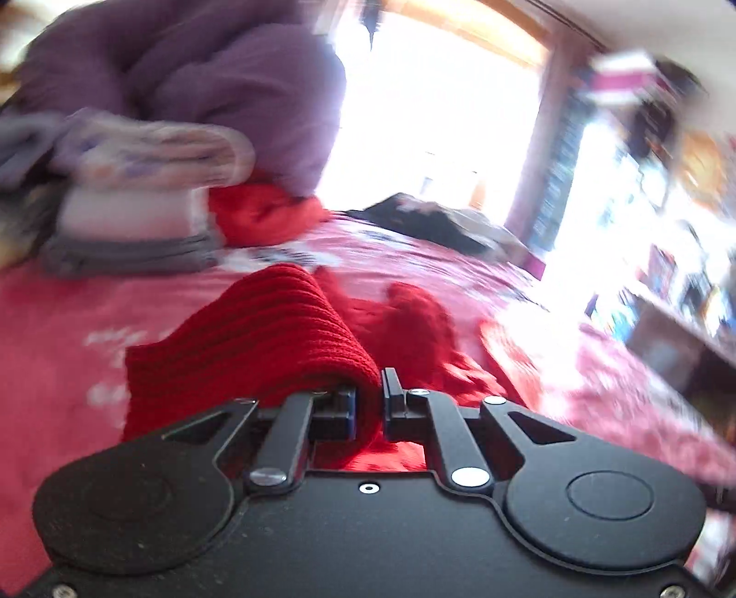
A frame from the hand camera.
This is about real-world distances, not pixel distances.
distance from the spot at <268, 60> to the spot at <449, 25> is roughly 335.6 centimeters
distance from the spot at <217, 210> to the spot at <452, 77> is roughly 356.2 centimeters
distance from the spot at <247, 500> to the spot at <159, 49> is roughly 79.2 centimeters
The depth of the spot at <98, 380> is 19.7 centimeters.
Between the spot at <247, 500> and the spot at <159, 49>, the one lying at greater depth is the spot at <159, 49>.
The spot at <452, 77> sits 306.0 centimeters from the camera.
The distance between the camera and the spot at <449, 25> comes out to 264.5 centimeters.
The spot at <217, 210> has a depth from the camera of 50.3 centimeters.
